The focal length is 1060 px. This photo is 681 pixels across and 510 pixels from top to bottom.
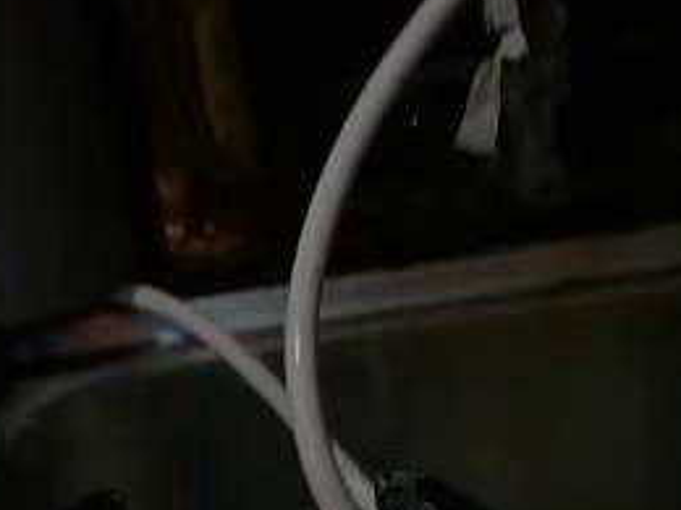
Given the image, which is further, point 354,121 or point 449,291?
point 449,291

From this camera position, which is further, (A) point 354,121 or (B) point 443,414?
(B) point 443,414

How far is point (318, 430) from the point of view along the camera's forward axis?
0.329 metres

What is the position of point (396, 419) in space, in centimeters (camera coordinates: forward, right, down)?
(48.2, 2.4, 7.4)

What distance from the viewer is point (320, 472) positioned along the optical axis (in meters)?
0.326

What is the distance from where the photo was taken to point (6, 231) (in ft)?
1.487

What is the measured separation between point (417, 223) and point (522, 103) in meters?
0.071

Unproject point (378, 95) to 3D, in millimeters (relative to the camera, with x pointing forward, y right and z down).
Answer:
(380, 12, -55)

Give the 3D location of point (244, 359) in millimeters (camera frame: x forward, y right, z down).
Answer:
(470, -43, 46)

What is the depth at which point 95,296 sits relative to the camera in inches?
18.88

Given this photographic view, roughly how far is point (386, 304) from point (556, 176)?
0.106m

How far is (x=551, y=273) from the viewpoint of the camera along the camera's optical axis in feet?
1.601

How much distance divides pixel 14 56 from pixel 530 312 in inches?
9.72

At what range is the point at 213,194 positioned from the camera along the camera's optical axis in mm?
515

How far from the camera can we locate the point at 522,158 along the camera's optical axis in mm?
521

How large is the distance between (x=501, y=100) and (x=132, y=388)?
0.213 metres

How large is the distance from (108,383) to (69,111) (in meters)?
0.123

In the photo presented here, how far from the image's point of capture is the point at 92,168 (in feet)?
1.538

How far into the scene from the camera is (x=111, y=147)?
1.569 ft

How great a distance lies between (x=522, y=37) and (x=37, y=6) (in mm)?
209
